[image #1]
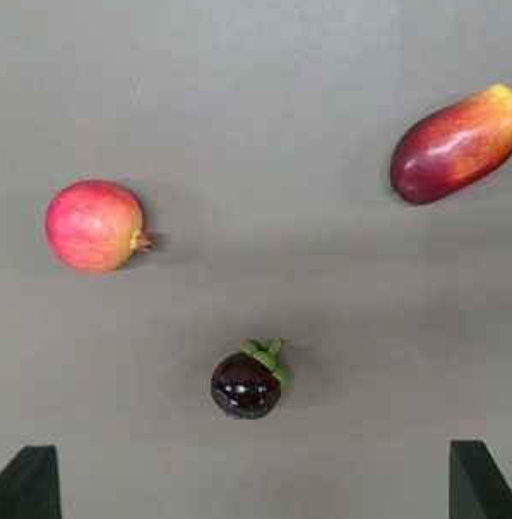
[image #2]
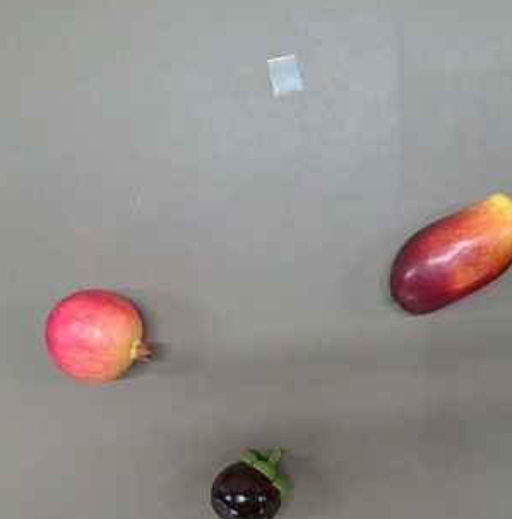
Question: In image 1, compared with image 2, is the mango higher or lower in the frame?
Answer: higher

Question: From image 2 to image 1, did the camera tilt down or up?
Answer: down

